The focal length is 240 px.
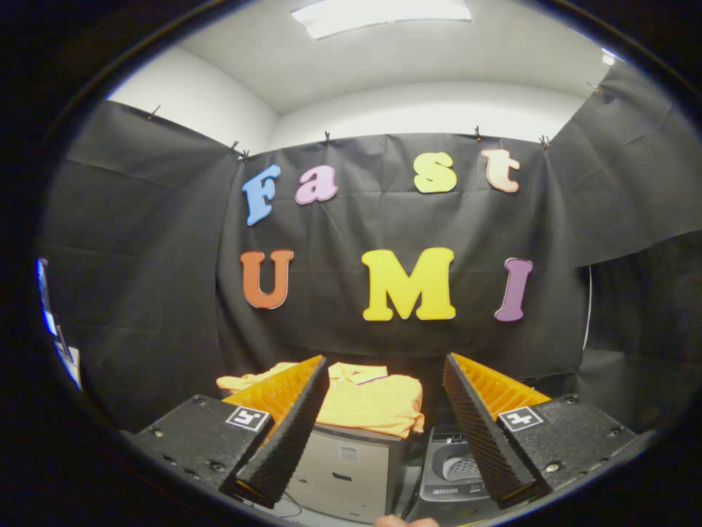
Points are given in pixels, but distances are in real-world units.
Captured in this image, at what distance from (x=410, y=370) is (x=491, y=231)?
2.399 ft

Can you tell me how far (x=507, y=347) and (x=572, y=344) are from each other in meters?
0.312

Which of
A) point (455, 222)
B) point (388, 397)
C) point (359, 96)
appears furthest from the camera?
point (359, 96)

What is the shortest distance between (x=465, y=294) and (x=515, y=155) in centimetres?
80.6

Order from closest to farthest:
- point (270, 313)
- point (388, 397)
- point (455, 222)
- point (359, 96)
1. point (388, 397)
2. point (455, 222)
3. point (270, 313)
4. point (359, 96)

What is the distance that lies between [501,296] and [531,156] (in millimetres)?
814

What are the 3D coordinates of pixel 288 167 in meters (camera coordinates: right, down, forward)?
(-0.332, -0.542, 1.067)

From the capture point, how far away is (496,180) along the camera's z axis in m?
0.812

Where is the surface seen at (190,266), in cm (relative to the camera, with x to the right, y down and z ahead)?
(-77.9, 1.3, 92.9)

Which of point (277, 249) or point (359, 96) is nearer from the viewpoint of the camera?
point (277, 249)

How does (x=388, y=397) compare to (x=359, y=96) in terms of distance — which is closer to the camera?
(x=388, y=397)

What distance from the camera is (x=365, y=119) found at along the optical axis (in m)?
1.130

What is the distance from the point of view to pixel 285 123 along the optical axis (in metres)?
1.353

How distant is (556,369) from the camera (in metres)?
0.594

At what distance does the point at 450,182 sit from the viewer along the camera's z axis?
2.839ft

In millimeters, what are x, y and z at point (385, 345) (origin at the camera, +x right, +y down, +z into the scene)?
(125, 372, 872)

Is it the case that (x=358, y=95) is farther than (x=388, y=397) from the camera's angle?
Yes

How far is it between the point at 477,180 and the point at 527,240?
0.364 m

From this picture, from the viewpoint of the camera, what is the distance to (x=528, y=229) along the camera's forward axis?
769mm

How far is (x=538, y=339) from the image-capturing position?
707 millimetres

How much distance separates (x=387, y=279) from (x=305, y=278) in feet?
1.135

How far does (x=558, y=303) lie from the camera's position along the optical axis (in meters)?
0.673

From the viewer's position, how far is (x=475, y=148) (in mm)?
850
